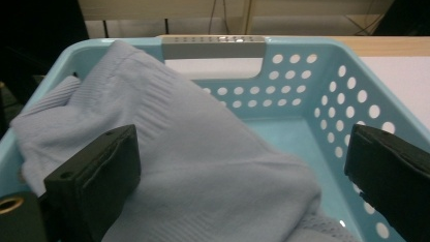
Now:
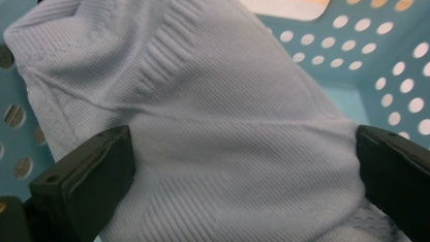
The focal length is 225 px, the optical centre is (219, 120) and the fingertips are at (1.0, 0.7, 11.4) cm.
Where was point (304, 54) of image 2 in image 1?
[255, 100]
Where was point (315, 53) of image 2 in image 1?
[264, 98]
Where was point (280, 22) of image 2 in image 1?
[230, 82]
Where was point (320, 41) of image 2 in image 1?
[265, 90]
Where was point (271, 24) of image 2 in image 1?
[224, 84]
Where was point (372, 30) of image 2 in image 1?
[298, 77]
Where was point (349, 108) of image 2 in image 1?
[301, 134]
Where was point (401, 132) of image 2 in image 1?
[337, 147]
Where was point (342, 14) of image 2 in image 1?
[273, 71]
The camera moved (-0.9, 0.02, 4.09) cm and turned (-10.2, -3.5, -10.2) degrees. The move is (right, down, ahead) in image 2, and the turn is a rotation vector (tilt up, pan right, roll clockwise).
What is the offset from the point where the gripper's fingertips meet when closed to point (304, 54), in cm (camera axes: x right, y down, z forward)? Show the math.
Same point in image 1: (255, 100)
Lens distortion: small
Corrected for the turn = (255, 100) rotated by (10.2, 3.5, 10.2) degrees = (277, 67)
Parallax in x = 277 - 304 = -27 px
Pixels from centre = 277 - 219 = 58 px
Depth = (focal length × move right - pixels from centre × move ahead) / parallax = (225 × (-0.9) - 58 × 4.09) / (-27) = (-202.5 - 237.22) / (-27) = -439.72 / (-27) = 16.3 cm
Right of the camera = (x - centre x) × depth / focal length = (304 - 219) × 16.3 / 225 = 6.2 cm
Down from the camera = (y - centre y) × depth / focal length = (54 - 120) × 16.3 / 225 = -4.8 cm
From the fingertips = (right, down, depth) - fingertips = (6.2, -4.8, 16.3) - (1.0, 0.7, 11.4) = (5.2, -5.5, 4.9) cm
Is that point where the fingertips would close? no
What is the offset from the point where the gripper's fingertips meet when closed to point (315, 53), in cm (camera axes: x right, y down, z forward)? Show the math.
Same point in image 1: (264, 98)
Lens distortion: small
Corrected for the turn = (264, 98) rotated by (10.2, 3.5, 10.2) degrees = (287, 66)
Parallax in x = 287 - 315 = -28 px
Pixels from centre = 287 - 219 = 68 px
Depth = (focal length × move right - pixels from centre × move ahead) / parallax = (225 × (-0.9) - 68 × 4.09) / (-28) = (-202.5 - 278.12) / (-28) = -480.62 / (-28) = 17.2 cm
Right of the camera = (x - centre x) × depth / focal length = (315 - 219) × 17.2 / 225 = 7.3 cm
Down from the camera = (y - centre y) × depth / focal length = (53 - 120) × 17.2 / 225 = -5.1 cm
From the fingertips = (right, down, depth) - fingertips = (7.3, -5.1, 17.2) - (1.0, 0.7, 11.4) = (6.3, -5.8, 5.8) cm
Is that point where the fingertips would close? no
